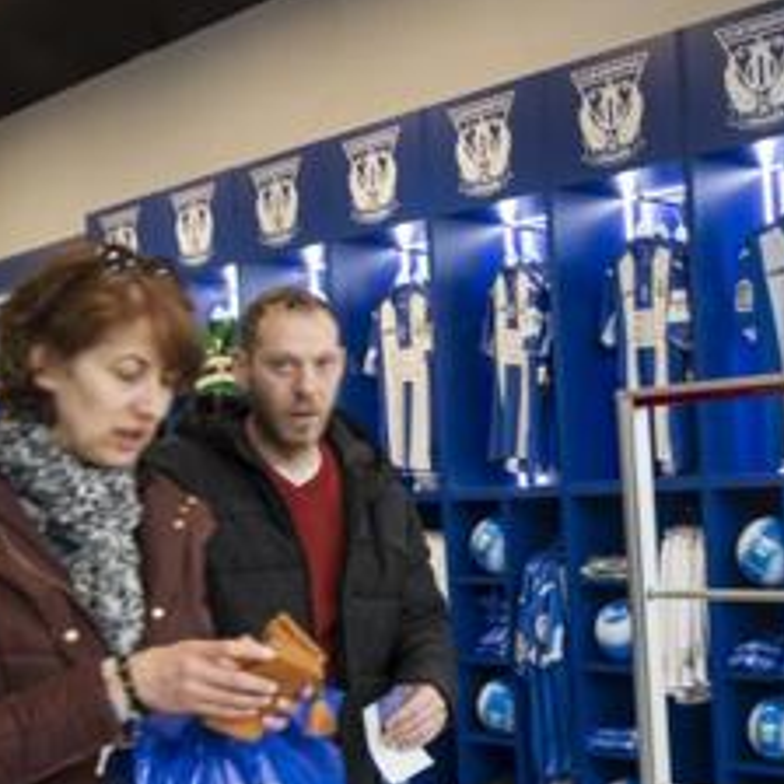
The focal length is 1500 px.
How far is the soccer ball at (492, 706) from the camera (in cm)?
516.0
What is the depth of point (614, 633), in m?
4.738
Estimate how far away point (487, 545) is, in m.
5.211
